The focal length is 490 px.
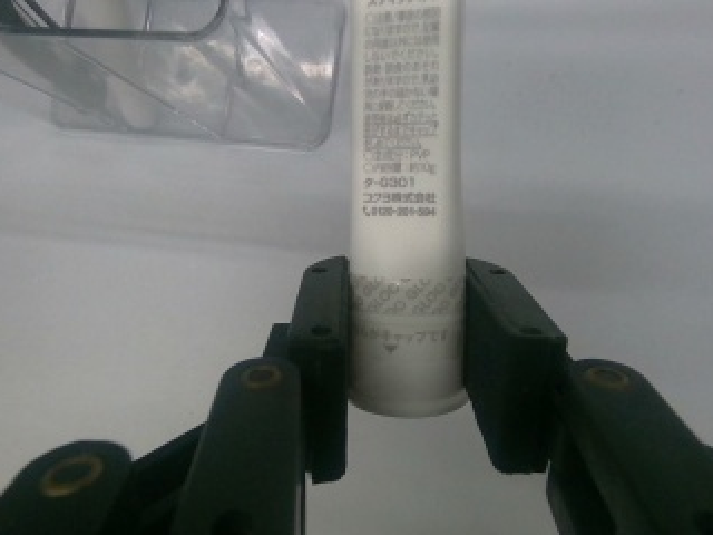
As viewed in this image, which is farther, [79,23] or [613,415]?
[79,23]

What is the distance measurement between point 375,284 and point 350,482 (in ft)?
0.388

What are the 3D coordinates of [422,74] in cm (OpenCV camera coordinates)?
(1.1, -3.3, 8.2)

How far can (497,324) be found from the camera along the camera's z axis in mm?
77

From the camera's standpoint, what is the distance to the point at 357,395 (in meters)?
0.092

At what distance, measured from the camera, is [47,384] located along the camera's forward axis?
0.669ft

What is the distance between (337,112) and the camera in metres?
0.183

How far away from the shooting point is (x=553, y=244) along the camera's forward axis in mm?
168

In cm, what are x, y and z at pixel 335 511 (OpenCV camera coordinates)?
(-0.8, 9.1, 17.9)

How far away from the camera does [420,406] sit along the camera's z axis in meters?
0.089

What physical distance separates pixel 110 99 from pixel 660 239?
18.5 cm

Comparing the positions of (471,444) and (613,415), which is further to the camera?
(471,444)

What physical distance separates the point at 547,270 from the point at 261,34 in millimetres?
141

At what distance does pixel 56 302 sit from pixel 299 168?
121 millimetres

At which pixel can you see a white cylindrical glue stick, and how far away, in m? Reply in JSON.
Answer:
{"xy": [404, 201], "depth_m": 0.083}

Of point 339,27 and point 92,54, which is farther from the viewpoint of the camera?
point 339,27

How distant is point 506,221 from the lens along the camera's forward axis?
0.171 m

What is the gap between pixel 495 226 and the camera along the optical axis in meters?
0.171
